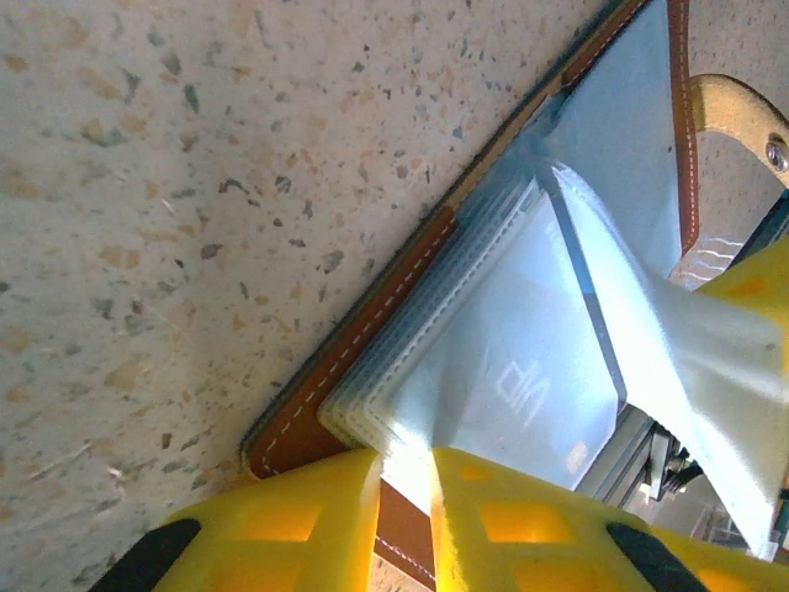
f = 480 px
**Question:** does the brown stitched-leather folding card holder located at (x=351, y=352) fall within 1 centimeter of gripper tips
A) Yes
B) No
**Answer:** B) No

